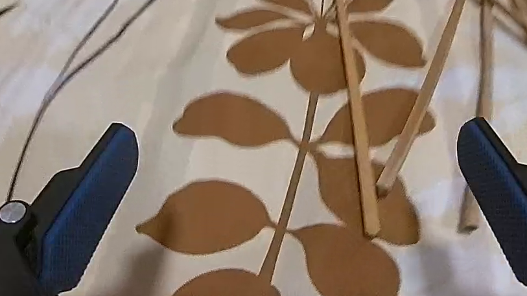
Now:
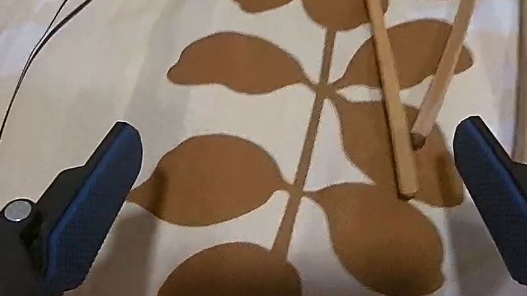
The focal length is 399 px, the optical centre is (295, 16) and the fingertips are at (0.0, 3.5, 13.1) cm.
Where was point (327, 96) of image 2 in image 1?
[308, 151]
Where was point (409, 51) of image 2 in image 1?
[379, 115]
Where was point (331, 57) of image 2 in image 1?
[313, 118]
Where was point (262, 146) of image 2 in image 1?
[253, 191]
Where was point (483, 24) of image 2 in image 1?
[447, 91]
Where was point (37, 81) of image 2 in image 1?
[52, 126]
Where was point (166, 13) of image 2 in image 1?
[171, 69]
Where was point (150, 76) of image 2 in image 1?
[157, 126]
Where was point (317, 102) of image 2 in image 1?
[299, 156]
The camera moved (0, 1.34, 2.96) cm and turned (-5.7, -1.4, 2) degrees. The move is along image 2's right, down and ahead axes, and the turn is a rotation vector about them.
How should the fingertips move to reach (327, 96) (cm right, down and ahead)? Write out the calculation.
Same point in image 1: (308, 151)
Lens distortion: too large to triangulate
Estimated depth ≈ 15.2 cm
Right of the camera = (x − centre x) × depth ÷ focal length = (327 − 295) × 15.2 ÷ 399 = 1.2 cm
Down from the camera = (y − centre y) × depth ÷ focal length = (96 − 16) × 15.2 ÷ 399 = 3.0 cm
Offset = (right, down, depth) − fingertips = (1.2, 3.0, 15.2) − (0.0, 3.5, 13.1) = (1.2, -0.5, 2.1) cm
Between the fingers? no
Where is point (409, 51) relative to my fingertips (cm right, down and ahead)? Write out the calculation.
Same point in image 1: (379, 115)
Lens distortion: too large to triangulate
Estimated depth ≈ 16.1 cm
Right of the camera ≈ 4.8 cm
Down from the camera ≈ 1.5 cm
Offset = (right, down, depth) − fingertips = (4.8, 1.5, 16.1) − (0.0, 3.5, 13.1) = (4.8, -2.0, 3.0) cm
Between the fingers? no
